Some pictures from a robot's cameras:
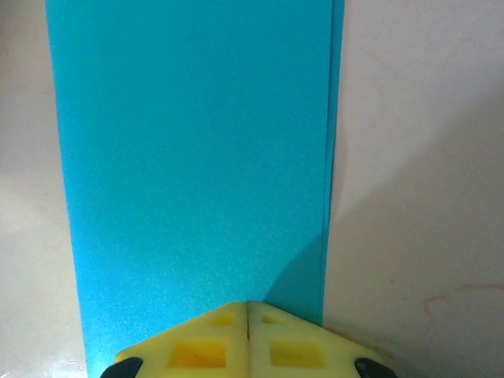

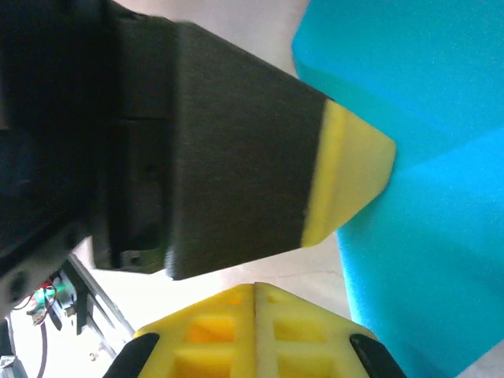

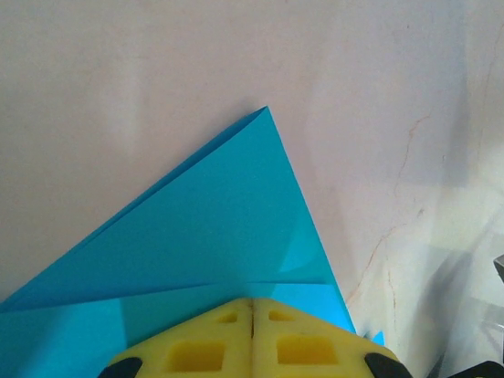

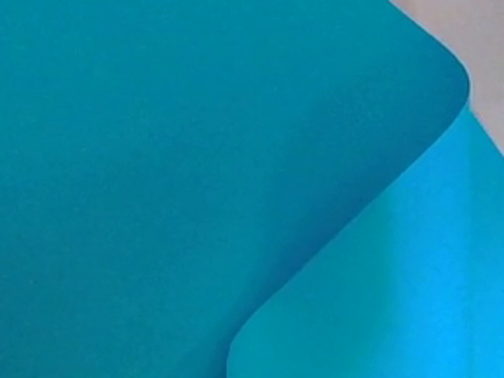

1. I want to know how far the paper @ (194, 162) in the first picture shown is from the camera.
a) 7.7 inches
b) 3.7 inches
b) 3.7 inches
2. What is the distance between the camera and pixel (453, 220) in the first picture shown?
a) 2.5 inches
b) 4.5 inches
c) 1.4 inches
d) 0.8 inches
a) 2.5 inches
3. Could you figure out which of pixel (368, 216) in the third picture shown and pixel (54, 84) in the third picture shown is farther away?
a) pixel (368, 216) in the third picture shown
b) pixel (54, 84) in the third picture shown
a) pixel (368, 216) in the third picture shown
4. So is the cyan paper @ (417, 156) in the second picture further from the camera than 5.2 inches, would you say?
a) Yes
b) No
b) No
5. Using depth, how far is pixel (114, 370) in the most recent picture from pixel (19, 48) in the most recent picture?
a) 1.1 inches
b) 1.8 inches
b) 1.8 inches
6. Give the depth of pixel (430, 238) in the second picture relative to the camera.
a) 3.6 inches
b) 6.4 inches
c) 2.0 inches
a) 3.6 inches
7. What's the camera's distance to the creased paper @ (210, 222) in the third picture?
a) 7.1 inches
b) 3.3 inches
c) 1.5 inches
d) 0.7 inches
b) 3.3 inches
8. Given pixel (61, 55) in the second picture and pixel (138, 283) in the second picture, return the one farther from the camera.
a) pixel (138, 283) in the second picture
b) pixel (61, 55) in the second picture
a) pixel (138, 283) in the second picture
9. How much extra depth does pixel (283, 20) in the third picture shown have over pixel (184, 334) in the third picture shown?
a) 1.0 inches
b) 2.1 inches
a) 1.0 inches
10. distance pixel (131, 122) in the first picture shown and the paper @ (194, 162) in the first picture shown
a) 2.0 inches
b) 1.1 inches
b) 1.1 inches
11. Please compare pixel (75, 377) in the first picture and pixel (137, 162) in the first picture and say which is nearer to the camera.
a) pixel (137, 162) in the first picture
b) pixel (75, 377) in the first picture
a) pixel (137, 162) in the first picture
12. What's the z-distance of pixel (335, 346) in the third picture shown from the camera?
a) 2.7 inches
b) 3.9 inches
a) 2.7 inches
